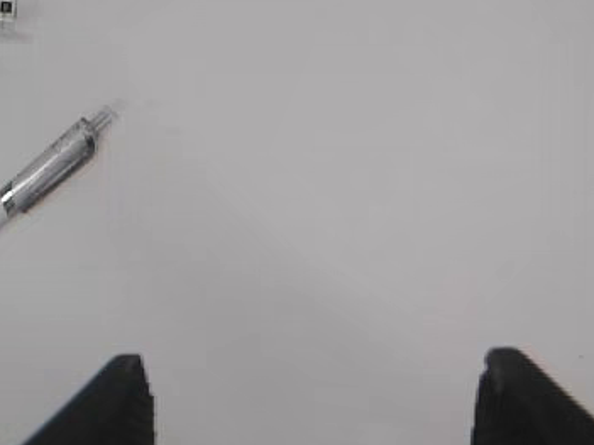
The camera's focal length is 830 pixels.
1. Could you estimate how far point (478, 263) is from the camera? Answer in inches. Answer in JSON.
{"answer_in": 15.2}
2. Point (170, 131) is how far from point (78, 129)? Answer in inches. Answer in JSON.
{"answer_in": 1.6}
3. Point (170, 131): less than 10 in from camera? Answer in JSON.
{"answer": false}
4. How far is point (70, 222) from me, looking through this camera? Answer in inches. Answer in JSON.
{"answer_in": 15.0}
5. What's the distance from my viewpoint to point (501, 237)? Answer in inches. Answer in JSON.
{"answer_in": 15.3}
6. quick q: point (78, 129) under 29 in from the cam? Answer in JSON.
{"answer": true}
